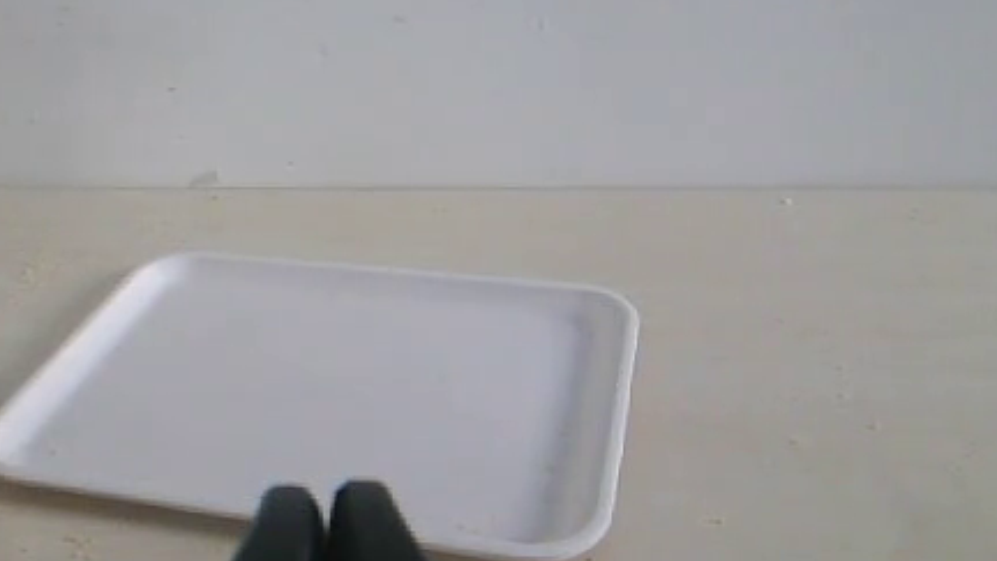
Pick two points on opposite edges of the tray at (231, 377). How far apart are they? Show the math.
Physical size: about 26.1 cm
Edge pixels: (51, 360), (623, 433)
Size in pixels = sqrt((623 - 51)^2 + (433 - 360)^2) = 577 px
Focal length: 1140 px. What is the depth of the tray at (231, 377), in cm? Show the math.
Depth = focal length * physical size / size in pixels = 1140 * 26.1 / 577 = 51.6 cm
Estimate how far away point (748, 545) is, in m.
0.41
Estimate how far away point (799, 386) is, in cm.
49.0
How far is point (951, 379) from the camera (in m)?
0.49
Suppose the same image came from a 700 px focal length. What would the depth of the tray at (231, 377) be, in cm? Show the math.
Depth = focal length * physical size / size in pixels = 700 * 26.1 / 577 = 31.7 cm
